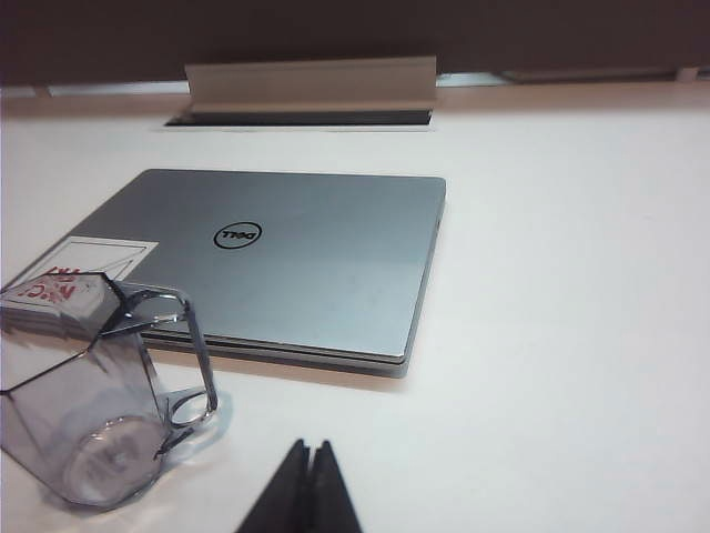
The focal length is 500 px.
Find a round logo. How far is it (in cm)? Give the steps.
Location: (235, 235)
Endpoints: (213, 238), (261, 232)
Size in pixels = sqrt((261 - 213)**2 + (238 - 232)**2) = 48 px
Real size ~ 4.1 cm
Depth = focal length * real size / size in pixels = 500 * 4.1 / 48 = 42.7 cm
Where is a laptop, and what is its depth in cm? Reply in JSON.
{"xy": [302, 269], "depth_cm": 37.8}
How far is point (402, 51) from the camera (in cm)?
69.6
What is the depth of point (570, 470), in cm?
25.4
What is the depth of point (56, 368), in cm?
20.3
